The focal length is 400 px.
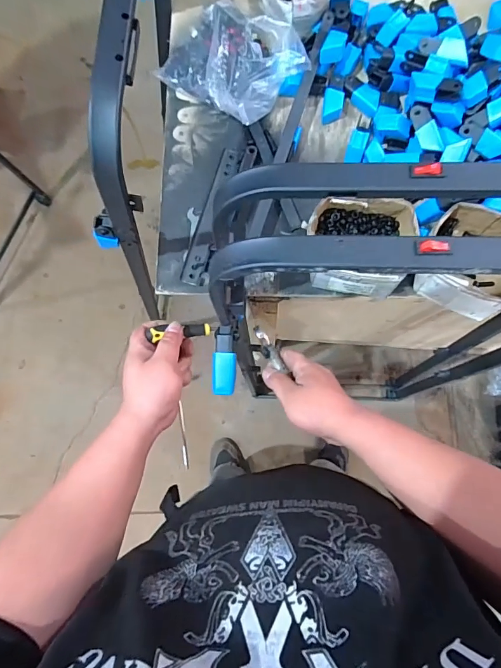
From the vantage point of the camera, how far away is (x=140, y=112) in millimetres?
1666

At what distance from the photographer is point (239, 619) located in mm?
256

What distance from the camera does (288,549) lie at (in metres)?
0.297

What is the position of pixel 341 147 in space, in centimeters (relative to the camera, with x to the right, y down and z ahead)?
(17.0, -34.5, 72.9)

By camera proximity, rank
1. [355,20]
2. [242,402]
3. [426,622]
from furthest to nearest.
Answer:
[242,402], [355,20], [426,622]

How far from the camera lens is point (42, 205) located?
1589mm

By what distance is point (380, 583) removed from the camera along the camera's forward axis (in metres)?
0.255

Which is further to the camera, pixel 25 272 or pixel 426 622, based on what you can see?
pixel 25 272

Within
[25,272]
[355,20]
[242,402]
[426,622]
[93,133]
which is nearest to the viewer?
[426,622]

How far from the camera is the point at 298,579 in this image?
0.275 metres

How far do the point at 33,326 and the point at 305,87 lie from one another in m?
1.256

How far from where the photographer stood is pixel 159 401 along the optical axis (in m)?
0.445

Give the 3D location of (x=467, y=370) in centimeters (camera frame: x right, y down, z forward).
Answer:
(48.0, 8.1, 86.0)

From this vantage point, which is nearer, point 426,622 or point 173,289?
point 426,622

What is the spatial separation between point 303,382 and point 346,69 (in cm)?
62.1

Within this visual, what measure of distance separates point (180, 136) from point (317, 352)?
912mm

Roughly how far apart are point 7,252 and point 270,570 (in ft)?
5.351

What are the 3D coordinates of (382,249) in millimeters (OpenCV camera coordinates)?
(116, -74, 342)

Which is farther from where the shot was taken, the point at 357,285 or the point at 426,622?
the point at 357,285

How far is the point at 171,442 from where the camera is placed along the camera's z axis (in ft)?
4.586

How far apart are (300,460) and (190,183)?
961mm

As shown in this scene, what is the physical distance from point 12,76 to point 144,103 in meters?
0.613

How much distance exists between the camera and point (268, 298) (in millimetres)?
682
